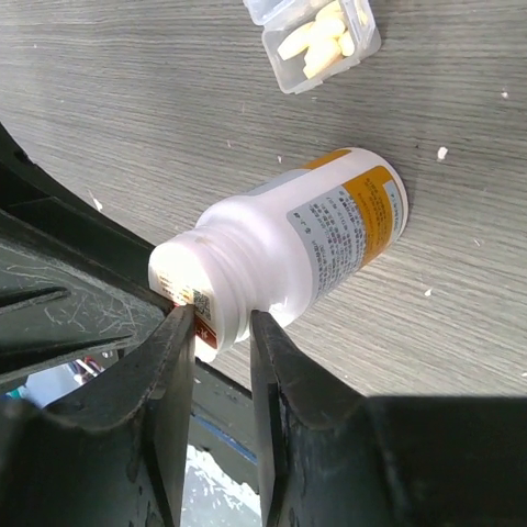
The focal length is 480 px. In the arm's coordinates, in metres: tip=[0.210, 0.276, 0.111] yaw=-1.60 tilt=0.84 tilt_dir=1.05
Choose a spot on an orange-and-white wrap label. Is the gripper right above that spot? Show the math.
Orange-and-white wrap label: at (342, 225)
Where the gripper would land: (220, 318)
Gap right in the picture ~ 0.008 m
Gap up in the picture ~ 0.018 m
Picture right, in the arm's axes = (cos(yaw), sin(yaw)) = (cos(-1.60), sin(-1.60)) = (-0.029, -1.000)
Picture up, in the arm's axes = (-sin(yaw), cos(yaw)) = (1.000, -0.029)
Move = gap right * picture right + gap up * picture up = 0.008 * (-0.029, -1.000) + 0.018 * (1.000, -0.029) = (0.018, -0.009) m
Target = tip + move = (0.210, 0.276) + (0.018, -0.009) = (0.228, 0.267) m
Distance to move = sqrt(0.018**2 + (-0.009)**2) = 0.02012 m
Lined up (within 0.02 m)? 0.02012 >= 0.02, so no
